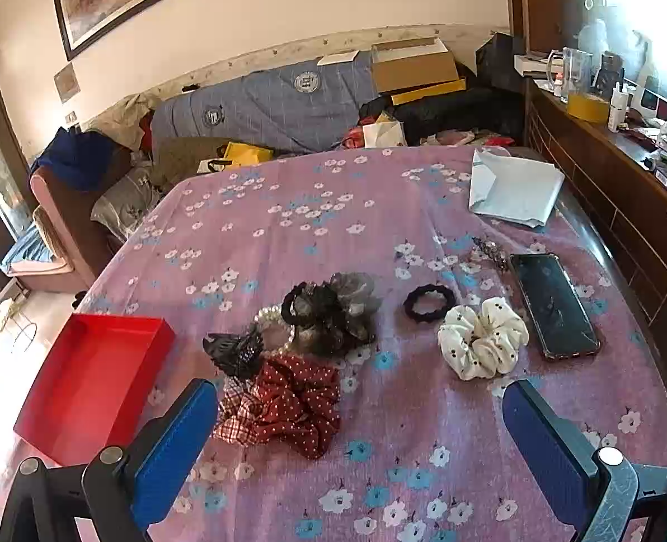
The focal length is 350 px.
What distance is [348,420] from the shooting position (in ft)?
0.996

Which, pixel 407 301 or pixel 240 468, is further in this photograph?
pixel 407 301

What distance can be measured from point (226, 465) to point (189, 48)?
2.301 meters

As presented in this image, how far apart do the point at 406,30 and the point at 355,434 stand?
1.868 meters

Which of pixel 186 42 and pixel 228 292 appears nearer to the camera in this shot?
pixel 228 292

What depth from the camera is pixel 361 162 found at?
69.8 cm

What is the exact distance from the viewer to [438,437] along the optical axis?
269 millimetres

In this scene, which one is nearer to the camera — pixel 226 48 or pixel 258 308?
pixel 258 308

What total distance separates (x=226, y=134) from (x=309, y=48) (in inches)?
26.07

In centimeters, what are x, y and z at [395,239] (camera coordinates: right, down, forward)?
(8.9, -4.6, 49.1)

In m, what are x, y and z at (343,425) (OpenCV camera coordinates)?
(0.008, 0.145, 0.301)

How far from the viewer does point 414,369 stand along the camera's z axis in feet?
1.087

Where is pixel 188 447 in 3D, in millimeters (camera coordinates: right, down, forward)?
(-44, 51, 85)

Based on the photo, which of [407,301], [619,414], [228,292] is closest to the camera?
[619,414]

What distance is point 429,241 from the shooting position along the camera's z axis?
1.554 feet

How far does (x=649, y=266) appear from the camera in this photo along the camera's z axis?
0.409 metres

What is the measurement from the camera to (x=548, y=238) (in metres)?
0.423

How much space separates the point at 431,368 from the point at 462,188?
0.359m

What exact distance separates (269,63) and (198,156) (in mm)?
680

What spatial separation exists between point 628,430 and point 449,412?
191mm

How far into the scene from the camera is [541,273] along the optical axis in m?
0.375

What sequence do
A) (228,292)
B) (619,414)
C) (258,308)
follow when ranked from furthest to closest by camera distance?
(228,292) → (258,308) → (619,414)

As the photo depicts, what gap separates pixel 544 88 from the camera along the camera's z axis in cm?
75.7
